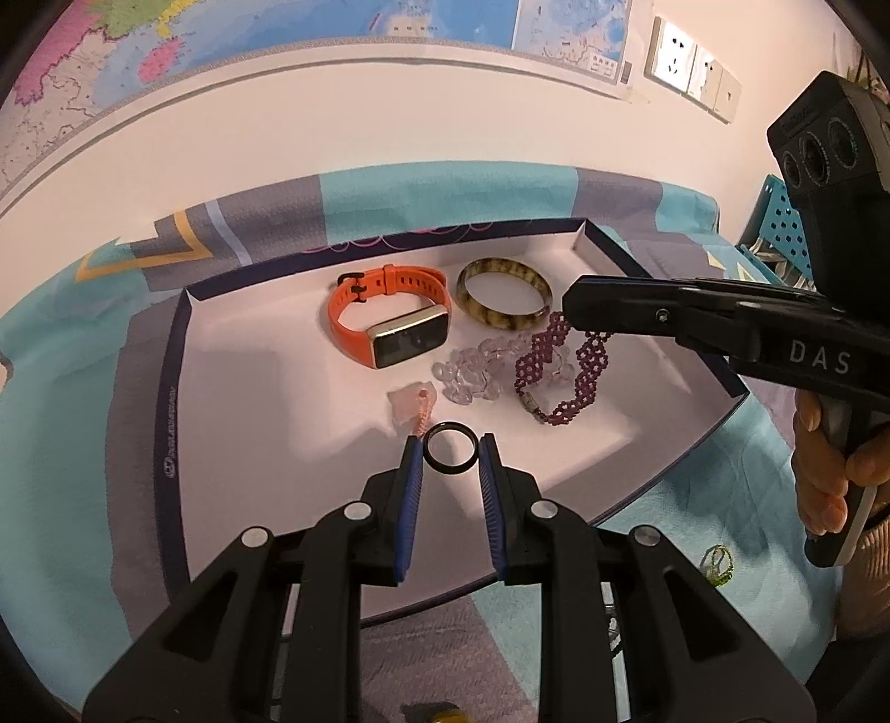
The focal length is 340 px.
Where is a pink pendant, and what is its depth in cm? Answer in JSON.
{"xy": [412, 404], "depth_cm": 15.7}
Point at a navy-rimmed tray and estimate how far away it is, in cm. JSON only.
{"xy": [178, 362], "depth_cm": 13.6}
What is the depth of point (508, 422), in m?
0.159
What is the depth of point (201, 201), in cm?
19.7
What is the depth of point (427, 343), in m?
0.173
